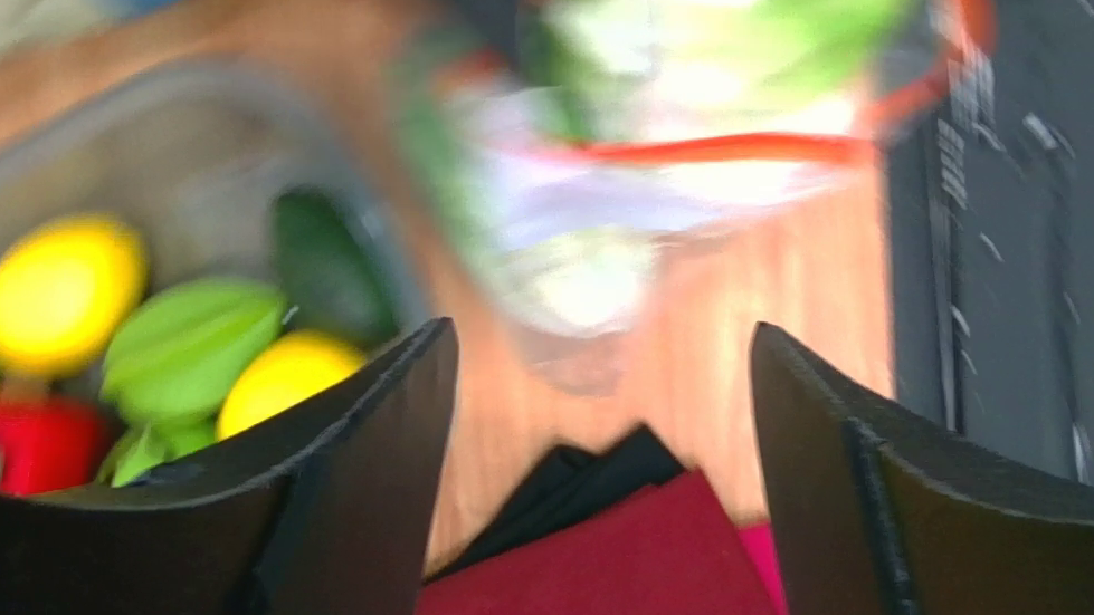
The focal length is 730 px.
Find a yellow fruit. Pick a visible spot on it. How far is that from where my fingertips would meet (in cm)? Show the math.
Where the fingertips would meet: pixel (604, 343), depth ≈ 14.9 cm
Yellow fruit: pixel (307, 363), depth ≈ 36.5 cm
Ahead = object depth − fingertip depth = 36.5 − 14.9 = 21.6 cm
Right of the fingertips ≈ -15.1 cm
Down from the fingertips ≈ 3.8 cm
Distance = √(ahead² + right² + down²) = √(21.6² + (-15.1)² + 3.8²) = 26.6 cm
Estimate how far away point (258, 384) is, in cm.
35.7
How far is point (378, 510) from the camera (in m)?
0.10
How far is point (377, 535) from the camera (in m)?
0.10
